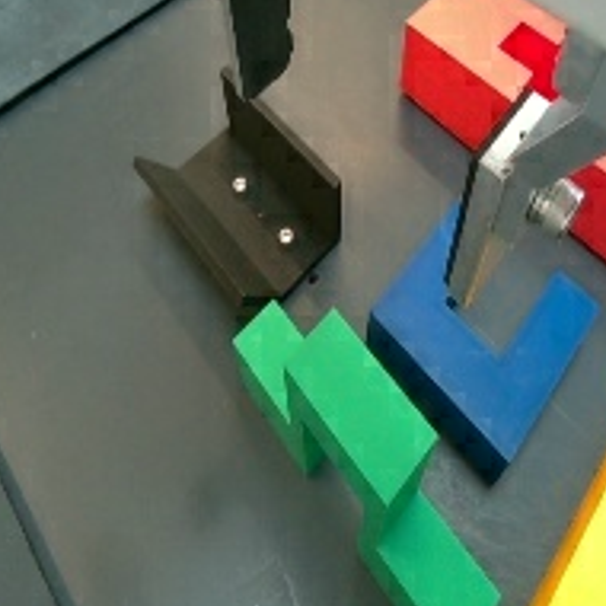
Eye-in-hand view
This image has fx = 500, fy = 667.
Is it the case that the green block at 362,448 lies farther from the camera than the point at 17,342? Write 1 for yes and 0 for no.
0

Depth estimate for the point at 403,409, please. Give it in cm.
20.0

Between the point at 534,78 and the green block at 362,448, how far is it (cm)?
30.0

